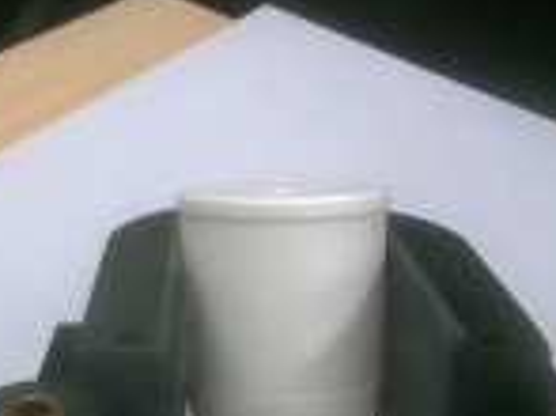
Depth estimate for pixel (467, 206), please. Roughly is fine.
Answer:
42 centimetres
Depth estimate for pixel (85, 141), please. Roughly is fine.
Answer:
42 centimetres
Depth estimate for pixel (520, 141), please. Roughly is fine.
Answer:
48 centimetres
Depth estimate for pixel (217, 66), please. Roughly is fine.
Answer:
50 centimetres
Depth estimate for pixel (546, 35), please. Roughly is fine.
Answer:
70 centimetres
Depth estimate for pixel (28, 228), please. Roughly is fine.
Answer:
36 centimetres
